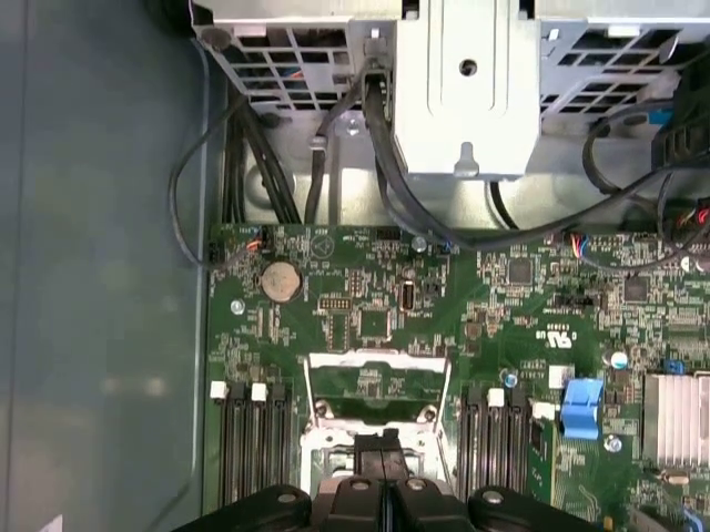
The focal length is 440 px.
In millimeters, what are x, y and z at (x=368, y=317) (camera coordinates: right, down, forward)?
(8, 24, 229)

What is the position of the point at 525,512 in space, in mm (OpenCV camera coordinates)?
(39, 54, 98)

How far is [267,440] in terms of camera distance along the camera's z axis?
228 millimetres

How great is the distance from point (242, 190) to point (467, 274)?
13.2 cm

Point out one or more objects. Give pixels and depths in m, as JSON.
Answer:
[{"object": "cpu cover", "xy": [377, 381], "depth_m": 0.228}]

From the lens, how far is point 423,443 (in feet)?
0.703

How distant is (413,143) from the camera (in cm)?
14.7

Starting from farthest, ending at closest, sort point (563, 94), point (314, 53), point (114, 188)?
point (563, 94), point (314, 53), point (114, 188)

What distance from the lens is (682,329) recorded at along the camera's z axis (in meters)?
0.219

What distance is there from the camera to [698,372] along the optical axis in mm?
213

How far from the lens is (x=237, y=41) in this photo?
0.551 ft

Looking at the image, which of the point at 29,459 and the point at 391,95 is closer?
the point at 29,459

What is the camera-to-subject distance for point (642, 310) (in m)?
0.221

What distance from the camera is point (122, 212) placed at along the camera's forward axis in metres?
0.154

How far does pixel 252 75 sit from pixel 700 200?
0.224 metres

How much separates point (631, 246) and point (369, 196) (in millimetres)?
137

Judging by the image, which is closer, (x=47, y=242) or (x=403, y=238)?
(x=47, y=242)

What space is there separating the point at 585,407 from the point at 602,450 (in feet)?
0.083
